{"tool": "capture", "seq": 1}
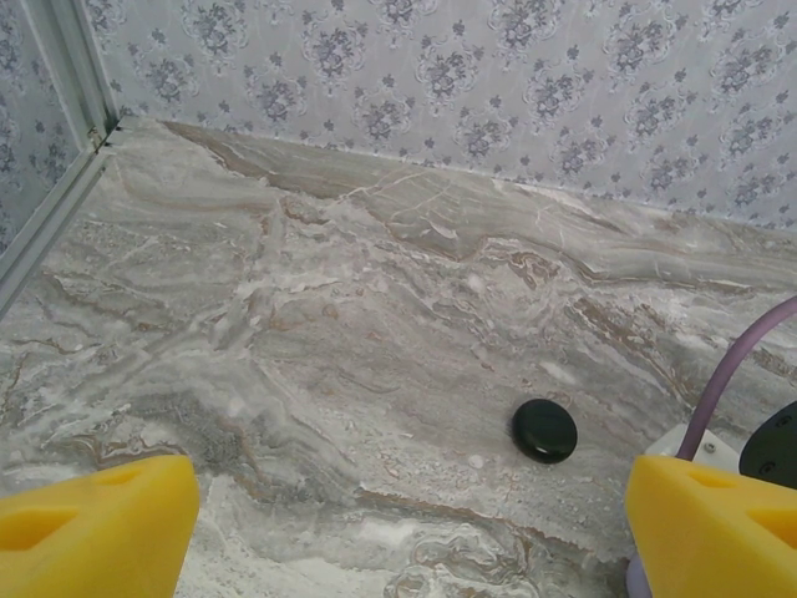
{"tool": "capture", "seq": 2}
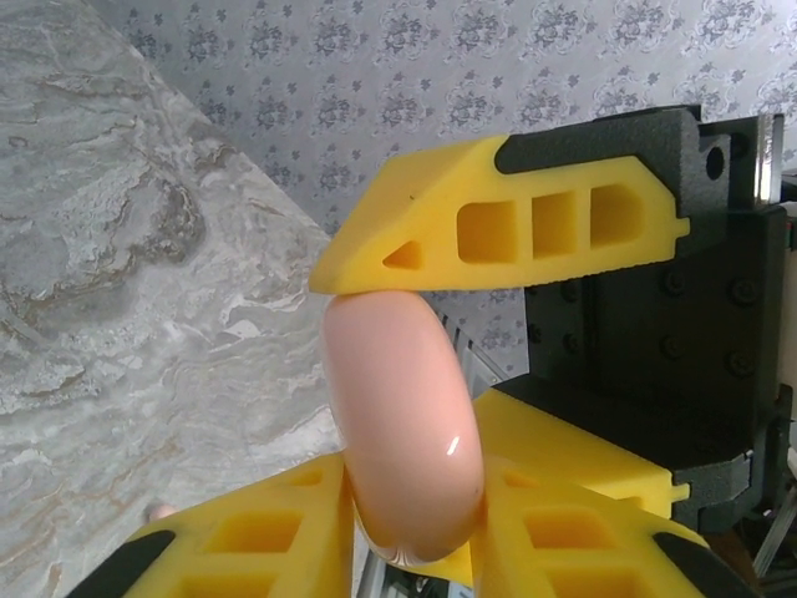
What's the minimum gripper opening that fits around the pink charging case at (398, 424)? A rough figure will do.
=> 20 mm
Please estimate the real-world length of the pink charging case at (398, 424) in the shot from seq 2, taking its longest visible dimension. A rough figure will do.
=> 41 mm
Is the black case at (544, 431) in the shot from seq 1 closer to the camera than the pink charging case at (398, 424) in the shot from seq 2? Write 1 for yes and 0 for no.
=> 0
